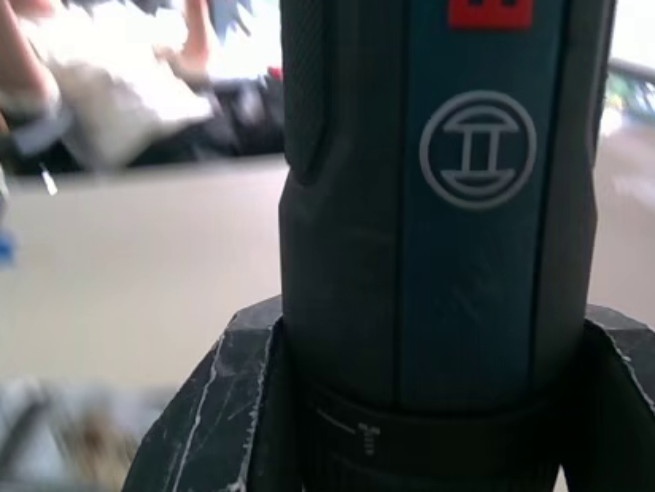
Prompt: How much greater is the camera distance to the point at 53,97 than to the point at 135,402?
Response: 38.6 inches

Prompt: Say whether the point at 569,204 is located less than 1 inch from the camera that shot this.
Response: nope

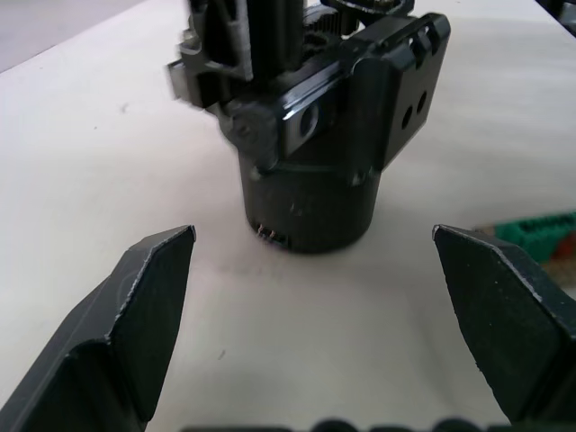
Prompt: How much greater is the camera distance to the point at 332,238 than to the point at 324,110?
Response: 1.6 inches

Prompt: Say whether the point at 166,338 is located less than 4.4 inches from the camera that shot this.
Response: yep

